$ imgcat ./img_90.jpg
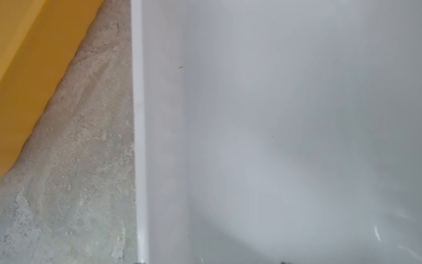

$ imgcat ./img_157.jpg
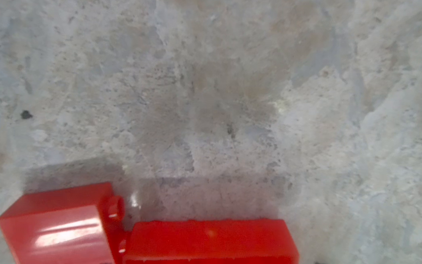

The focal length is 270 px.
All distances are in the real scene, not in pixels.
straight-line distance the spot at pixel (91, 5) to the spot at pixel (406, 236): 6.4 in
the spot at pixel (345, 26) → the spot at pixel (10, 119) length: 5.1 in
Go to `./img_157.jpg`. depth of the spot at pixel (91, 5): 3.6 in
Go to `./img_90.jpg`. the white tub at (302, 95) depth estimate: 7.7 in
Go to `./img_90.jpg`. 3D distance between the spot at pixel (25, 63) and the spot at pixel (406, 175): 9.5 in
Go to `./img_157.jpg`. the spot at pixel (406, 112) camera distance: 4.2 in
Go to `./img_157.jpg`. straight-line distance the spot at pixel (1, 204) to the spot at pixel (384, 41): 6.5 in
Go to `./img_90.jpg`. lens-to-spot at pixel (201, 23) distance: 7.9 in
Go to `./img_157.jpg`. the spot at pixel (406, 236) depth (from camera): 5.0 in
